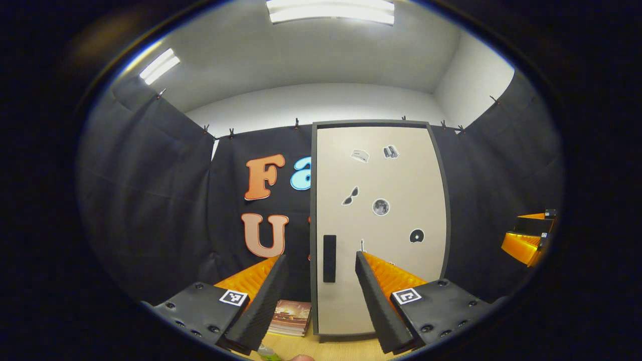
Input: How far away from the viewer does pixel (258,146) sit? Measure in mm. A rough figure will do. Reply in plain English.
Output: Close to 1063 mm.
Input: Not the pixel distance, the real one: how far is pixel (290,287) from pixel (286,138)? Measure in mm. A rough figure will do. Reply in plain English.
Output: That's roughly 1084 mm.
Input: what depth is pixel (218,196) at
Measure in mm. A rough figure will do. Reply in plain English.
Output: Roughly 920 mm.
